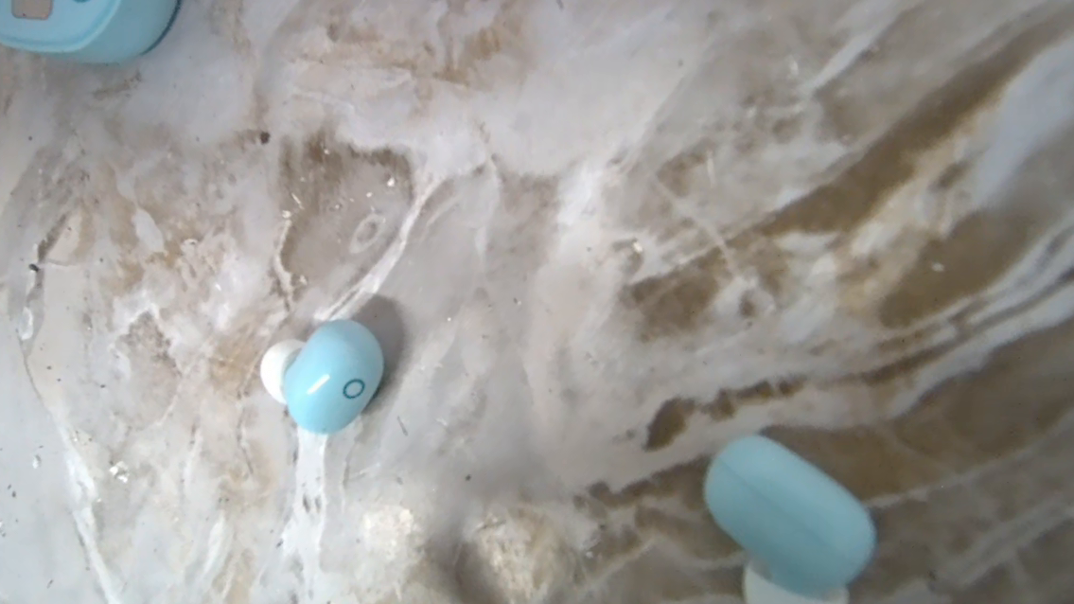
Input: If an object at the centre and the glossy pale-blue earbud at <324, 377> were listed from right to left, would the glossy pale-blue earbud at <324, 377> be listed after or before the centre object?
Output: After
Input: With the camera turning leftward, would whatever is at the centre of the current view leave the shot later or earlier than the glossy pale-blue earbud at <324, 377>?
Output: Earlier
